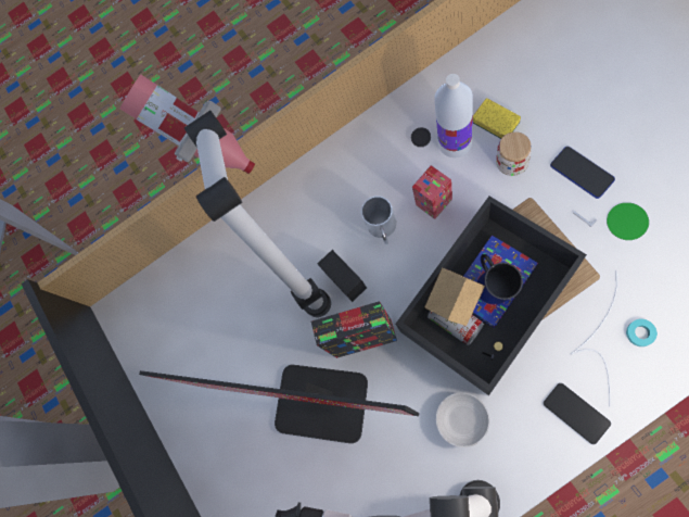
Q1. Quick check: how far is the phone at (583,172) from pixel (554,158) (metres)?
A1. approximately 0.08 meters

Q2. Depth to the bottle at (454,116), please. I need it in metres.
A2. approximately 1.45 meters

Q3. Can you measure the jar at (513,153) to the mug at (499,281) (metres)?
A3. approximately 0.32 meters

